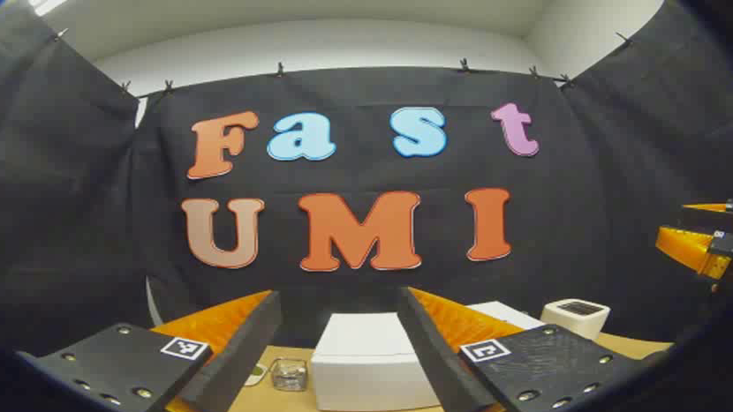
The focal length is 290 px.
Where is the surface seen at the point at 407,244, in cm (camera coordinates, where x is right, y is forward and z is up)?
(12.0, 80.2, -12.8)

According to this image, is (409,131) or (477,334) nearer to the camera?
(477,334)

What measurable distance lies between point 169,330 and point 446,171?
0.849 metres

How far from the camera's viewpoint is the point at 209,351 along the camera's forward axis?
2.73 inches

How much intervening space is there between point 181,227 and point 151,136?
41.4 centimetres

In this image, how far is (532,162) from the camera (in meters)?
0.809

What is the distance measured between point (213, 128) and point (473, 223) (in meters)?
0.903

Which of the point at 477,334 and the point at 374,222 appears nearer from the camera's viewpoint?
the point at 477,334

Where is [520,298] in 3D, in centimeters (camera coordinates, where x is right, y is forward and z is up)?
(45.6, 69.8, -31.2)

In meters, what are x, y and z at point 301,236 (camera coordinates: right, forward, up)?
(-0.183, 0.785, -0.102)

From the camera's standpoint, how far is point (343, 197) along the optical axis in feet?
2.604

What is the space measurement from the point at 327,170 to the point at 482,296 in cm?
62.2

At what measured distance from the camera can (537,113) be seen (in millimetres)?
855

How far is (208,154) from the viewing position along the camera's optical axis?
79.9 centimetres

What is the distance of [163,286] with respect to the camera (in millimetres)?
800

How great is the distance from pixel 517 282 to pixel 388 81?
0.814 meters

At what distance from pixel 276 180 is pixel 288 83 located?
0.377m

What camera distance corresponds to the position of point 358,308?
797 mm

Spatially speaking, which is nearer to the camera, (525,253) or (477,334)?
(477,334)

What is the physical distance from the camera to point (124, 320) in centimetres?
66.9

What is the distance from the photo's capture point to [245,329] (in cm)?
9.3
